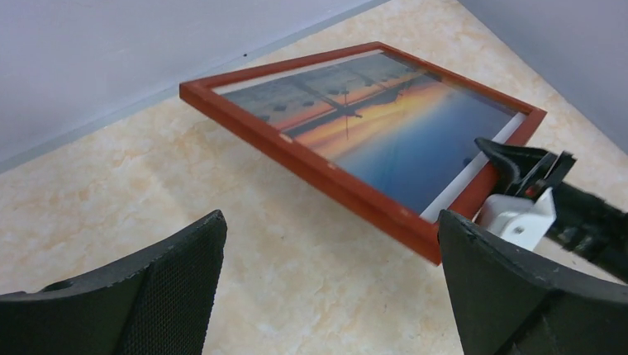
For this image, determine the depth of point (428, 240).
Options: 0.149 meters | 0.270 meters
0.270 meters
Depth-wise, point (430, 248) or point (44, 112): which comes first?
Options: point (430, 248) | point (44, 112)
point (430, 248)
Which object has the greater depth, point (246, 349) or point (210, 178)?
Options: point (210, 178) | point (246, 349)
point (210, 178)
Find the distance between point (165, 54) and the camera.
Options: 0.926 meters | 0.563 meters | 0.342 meters
0.563 meters
Taking 0.34 meters as the threshold, is point (365, 61) beyond it from the camera?
Options: Yes | No
Yes
